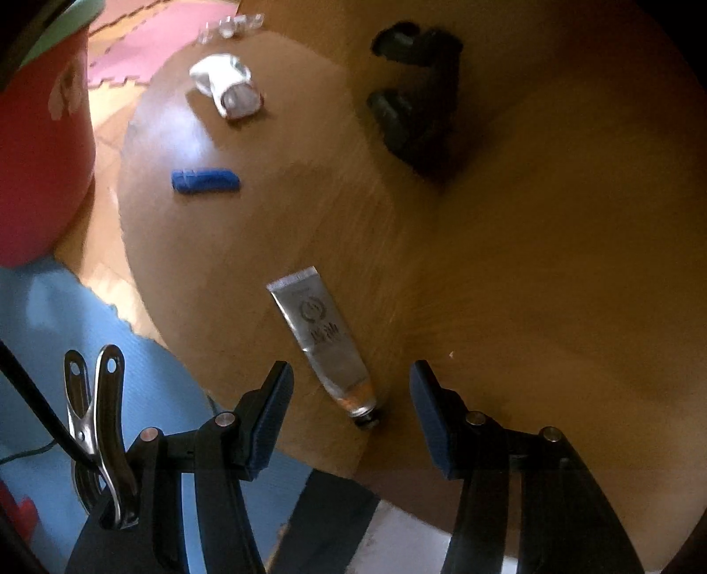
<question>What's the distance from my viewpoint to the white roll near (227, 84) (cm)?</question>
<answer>approximately 14.6 cm</answer>
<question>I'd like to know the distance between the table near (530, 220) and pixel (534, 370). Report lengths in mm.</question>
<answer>approximately 102 mm</answer>
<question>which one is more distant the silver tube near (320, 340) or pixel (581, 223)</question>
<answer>the silver tube near (320, 340)</answer>
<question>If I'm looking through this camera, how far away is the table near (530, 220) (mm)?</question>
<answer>approximately 151 mm</answer>
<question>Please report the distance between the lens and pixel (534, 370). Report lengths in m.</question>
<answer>approximately 0.109 m</answer>
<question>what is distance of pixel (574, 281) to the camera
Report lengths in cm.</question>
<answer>approximately 10.6 cm</answer>
